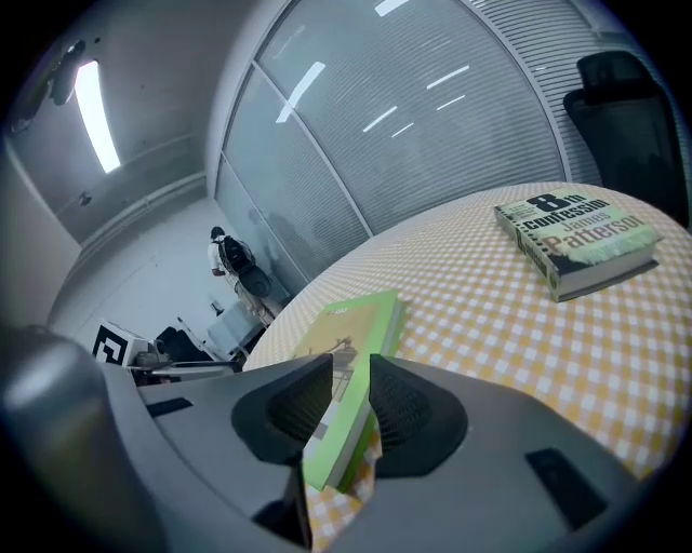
green book visible: Yes.
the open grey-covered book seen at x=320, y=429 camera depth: Not in view.
